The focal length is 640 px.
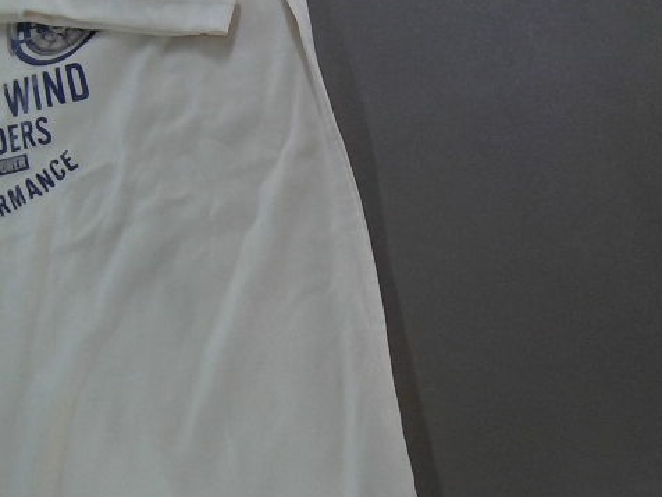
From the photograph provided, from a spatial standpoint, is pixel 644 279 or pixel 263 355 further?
pixel 263 355

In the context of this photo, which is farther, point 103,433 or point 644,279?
point 103,433

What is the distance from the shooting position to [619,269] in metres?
0.24

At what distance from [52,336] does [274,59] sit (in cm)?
15.7

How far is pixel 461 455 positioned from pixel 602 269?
90mm

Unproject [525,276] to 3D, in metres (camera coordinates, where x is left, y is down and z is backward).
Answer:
(-0.076, 0.011, -0.251)

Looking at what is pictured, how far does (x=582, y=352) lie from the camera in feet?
0.80

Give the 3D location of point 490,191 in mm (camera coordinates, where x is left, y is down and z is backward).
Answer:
(-64, -23, -259)

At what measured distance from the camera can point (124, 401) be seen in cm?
27.3

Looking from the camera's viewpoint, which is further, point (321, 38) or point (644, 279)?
point (321, 38)

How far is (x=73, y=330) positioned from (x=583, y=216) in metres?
0.22

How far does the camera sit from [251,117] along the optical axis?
28.4 centimetres

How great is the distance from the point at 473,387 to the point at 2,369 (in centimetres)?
20.5

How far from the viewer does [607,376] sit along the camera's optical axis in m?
0.24

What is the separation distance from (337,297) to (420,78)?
0.322ft

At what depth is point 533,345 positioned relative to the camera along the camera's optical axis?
24.7 centimetres

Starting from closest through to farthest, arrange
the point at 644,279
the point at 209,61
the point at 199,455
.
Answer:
the point at 644,279
the point at 199,455
the point at 209,61

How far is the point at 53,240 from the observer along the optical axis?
291mm

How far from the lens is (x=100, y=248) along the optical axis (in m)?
0.29

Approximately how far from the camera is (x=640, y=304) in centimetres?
24.2

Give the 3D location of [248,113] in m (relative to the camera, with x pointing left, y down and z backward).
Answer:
(0.036, -0.059, -0.284)

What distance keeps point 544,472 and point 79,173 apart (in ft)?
0.77

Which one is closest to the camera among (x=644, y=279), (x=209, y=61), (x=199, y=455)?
(x=644, y=279)
